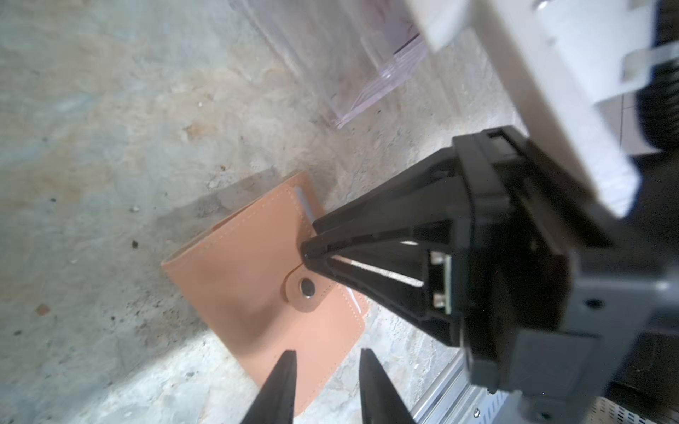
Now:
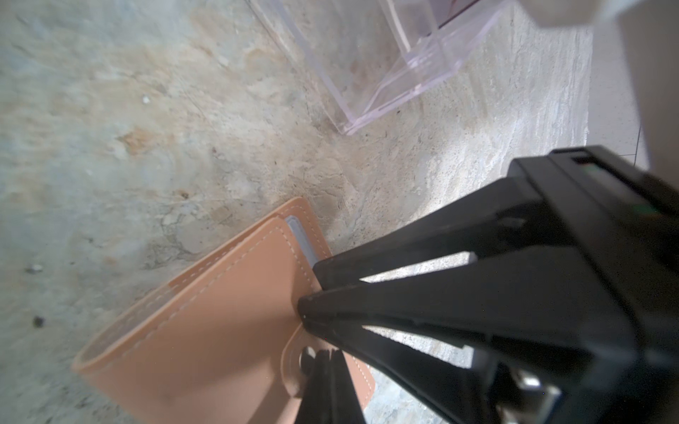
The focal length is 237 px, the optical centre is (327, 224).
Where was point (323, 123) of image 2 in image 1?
[318, 120]
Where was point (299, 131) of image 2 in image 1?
[301, 126]
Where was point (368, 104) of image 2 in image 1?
[352, 105]
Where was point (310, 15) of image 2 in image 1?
[307, 43]
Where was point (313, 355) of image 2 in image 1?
[311, 284]
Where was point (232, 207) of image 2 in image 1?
[254, 178]
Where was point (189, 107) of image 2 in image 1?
[226, 109]
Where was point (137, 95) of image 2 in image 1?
[195, 101]
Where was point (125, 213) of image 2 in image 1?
[186, 178]
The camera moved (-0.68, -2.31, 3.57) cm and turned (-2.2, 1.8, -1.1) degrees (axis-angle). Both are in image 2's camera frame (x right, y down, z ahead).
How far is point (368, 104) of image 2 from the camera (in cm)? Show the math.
Match in image 1: (352, 105)
Lens distortion: small, but non-square pixels can throw off triangulation
Depth by eye: about 12.0 cm
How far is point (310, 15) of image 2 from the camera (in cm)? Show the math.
Match in image 1: (307, 43)
Lens distortion: small, but non-square pixels can throw off triangulation
Depth by eye: about 10.1 cm
